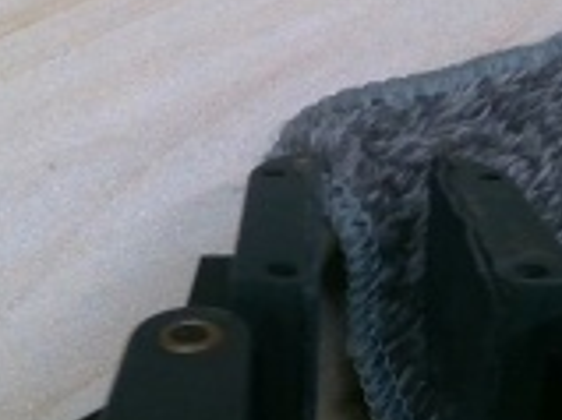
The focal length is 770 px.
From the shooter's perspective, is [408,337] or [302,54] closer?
[408,337]

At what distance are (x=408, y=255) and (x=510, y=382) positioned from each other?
2.7 cm

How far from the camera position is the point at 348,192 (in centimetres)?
9.8

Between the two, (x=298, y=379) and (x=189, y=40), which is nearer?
(x=298, y=379)

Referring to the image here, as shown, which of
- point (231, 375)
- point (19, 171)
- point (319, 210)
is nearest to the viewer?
point (231, 375)

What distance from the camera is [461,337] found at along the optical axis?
0.265 ft

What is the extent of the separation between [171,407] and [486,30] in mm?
91

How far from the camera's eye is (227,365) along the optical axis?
0.07 meters

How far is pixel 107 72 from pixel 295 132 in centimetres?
3.3

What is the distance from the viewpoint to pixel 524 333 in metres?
0.07

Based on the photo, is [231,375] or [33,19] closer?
[231,375]

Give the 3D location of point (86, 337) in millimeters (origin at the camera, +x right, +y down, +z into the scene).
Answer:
(-28, 18, 112)

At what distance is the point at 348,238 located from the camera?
9.5cm

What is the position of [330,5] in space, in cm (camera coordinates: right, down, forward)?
(0.9, -3.5, 12.9)

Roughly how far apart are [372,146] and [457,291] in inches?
1.05

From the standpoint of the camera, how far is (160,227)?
4.61 inches

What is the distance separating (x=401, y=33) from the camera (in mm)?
127

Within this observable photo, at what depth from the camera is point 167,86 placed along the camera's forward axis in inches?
4.90

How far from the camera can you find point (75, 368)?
0.11m

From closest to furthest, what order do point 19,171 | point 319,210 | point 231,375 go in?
point 231,375, point 319,210, point 19,171

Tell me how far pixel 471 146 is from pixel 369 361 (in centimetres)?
3.2

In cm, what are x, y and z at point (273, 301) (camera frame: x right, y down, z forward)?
(-0.1, 0.9, 7.2)

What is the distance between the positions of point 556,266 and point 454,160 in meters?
0.02
